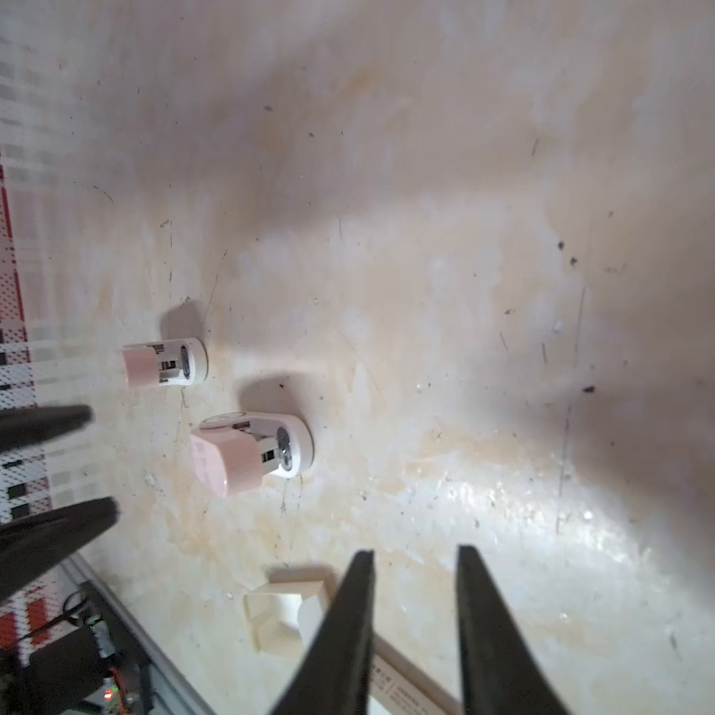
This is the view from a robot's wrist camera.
the grey strip @ (166, 678) along-axis offset from the jaw tips = 13.6 cm
sideways and up-down end effector shift to the grey strip @ (166, 678) = 21.7 cm to the left and 32.1 cm down
